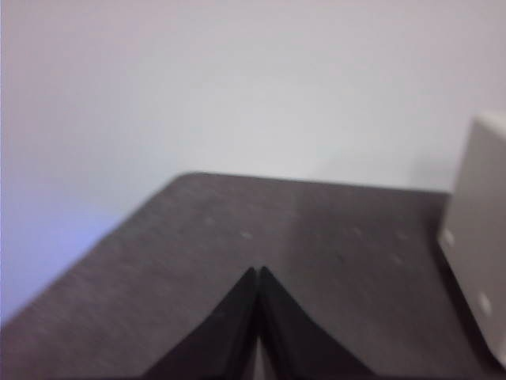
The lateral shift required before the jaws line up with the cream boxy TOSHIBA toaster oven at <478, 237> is 22.1 centimeters to the right.
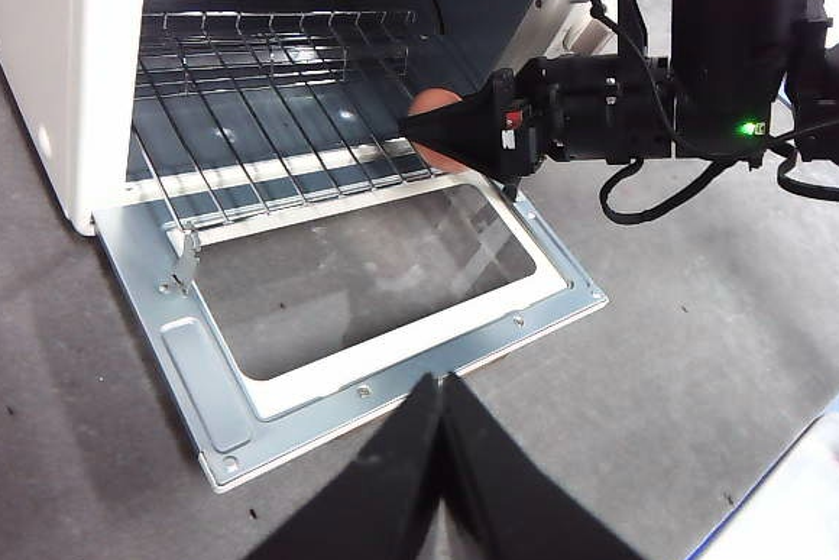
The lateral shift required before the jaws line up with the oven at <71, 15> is 15.0 centimeters to the left.
